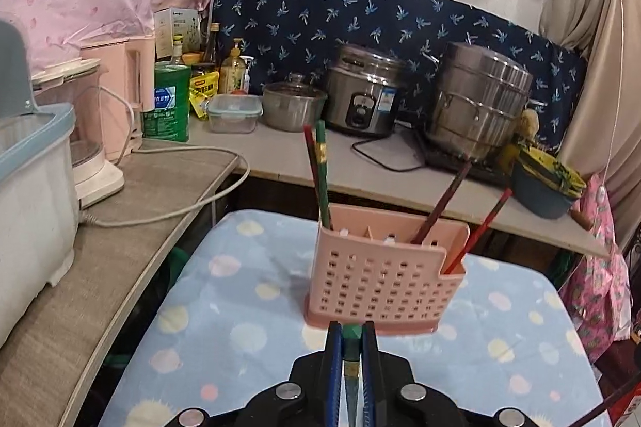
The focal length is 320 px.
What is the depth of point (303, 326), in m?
0.39
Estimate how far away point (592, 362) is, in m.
0.86
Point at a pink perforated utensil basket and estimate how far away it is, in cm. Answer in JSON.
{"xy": [369, 274], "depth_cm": 34.4}
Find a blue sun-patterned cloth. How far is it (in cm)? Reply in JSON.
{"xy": [291, 18], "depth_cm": 89.3}
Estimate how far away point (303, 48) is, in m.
0.97
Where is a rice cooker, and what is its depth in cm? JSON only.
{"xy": [366, 81], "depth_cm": 78.2}
